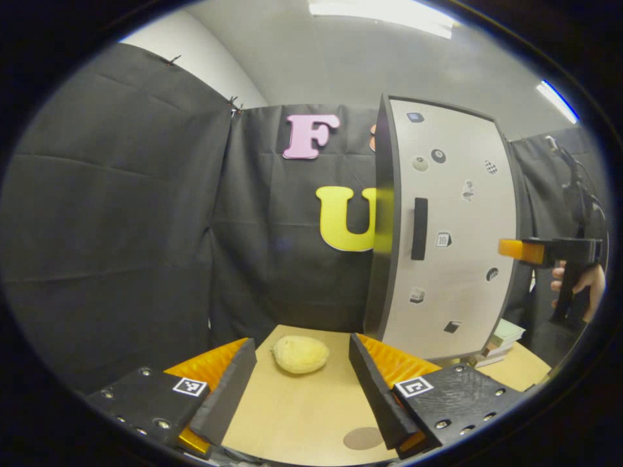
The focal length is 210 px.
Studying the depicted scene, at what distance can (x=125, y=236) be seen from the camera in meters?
0.44

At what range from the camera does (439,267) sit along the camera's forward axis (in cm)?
38.8

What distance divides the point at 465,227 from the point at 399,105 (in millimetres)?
387

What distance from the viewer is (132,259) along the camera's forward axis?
460 millimetres

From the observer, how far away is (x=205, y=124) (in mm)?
797

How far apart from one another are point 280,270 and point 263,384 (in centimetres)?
52.1

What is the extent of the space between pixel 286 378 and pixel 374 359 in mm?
551

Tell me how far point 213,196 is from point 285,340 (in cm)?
73.8

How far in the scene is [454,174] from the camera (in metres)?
0.38

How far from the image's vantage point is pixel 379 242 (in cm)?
58.9

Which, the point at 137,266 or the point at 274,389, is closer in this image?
the point at 274,389

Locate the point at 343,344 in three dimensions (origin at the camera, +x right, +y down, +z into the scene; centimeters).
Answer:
(12.9, 48.6, 69.0)

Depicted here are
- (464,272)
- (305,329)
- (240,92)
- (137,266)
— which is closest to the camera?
(464,272)

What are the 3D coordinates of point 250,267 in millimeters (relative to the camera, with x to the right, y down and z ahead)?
(-263, 166, 854)

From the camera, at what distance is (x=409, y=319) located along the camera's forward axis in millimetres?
389

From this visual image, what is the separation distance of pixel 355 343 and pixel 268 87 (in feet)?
11.10

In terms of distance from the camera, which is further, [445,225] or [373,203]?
[373,203]

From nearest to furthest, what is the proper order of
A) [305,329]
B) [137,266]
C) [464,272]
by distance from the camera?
[464,272] < [137,266] < [305,329]

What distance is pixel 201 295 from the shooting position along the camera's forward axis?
2.461 feet

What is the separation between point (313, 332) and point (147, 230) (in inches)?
30.69

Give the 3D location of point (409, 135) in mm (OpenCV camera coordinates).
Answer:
(234, -264, 404)

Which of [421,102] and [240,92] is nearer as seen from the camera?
[421,102]

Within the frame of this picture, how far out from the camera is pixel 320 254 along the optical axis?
0.83 meters
